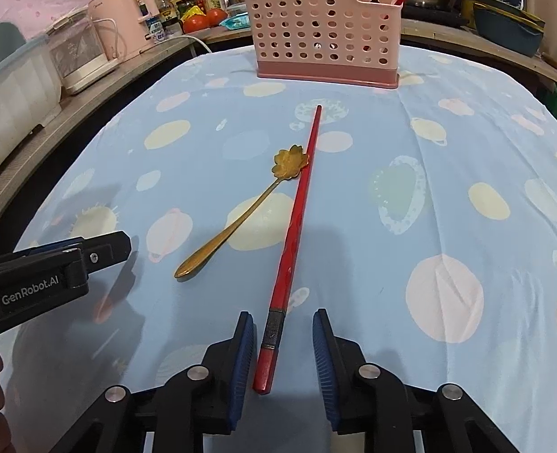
What's the distance from my viewpoint to the point at (486, 398) in inches? Answer in a sentence. That's 3.2 inches.
Could you check if the point at (254, 414) is closer to the camera than 6 inches? yes
distance the point at (188, 44) and the point at (321, 400)
In inches, please. Tell me briefly. Best guess: 28.6 inches.
What's the camera's distance to the point at (321, 400) in inches? Answer in a sentence. It's about 3.9 inches away.
Tell me whether the point at (192, 349) is closer to the camera than the point at (188, 44). yes
